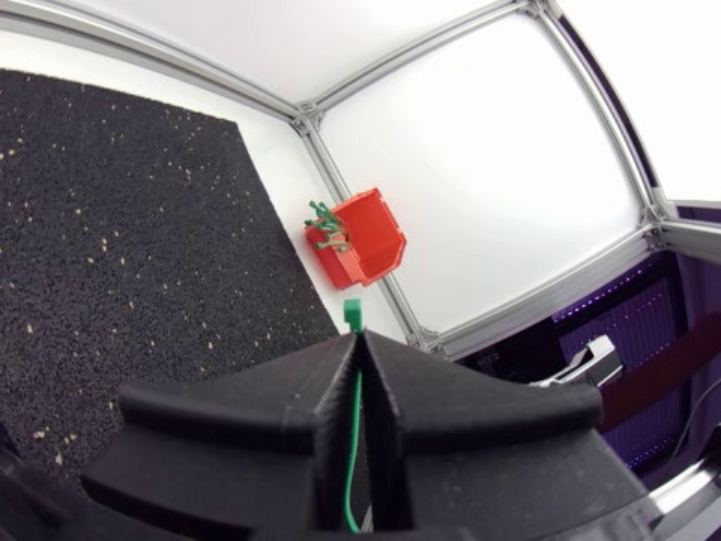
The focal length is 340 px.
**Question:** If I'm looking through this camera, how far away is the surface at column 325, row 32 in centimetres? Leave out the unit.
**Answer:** 56.5

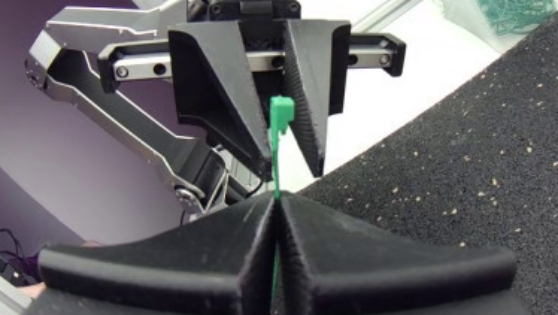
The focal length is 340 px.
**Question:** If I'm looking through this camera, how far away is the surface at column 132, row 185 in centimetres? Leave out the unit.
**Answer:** 159.2

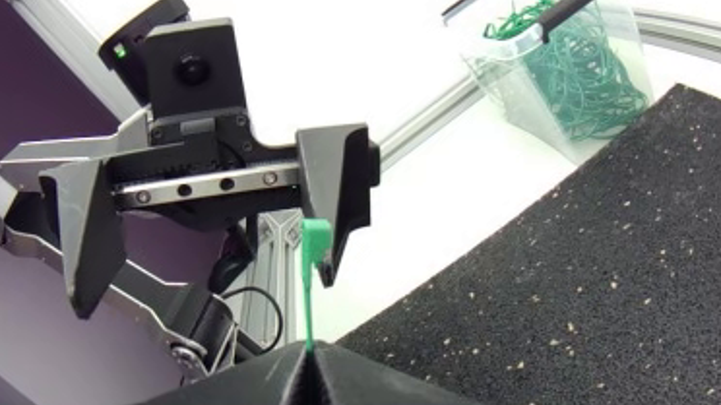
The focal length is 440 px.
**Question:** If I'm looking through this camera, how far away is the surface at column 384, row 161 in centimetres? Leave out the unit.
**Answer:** 79.1

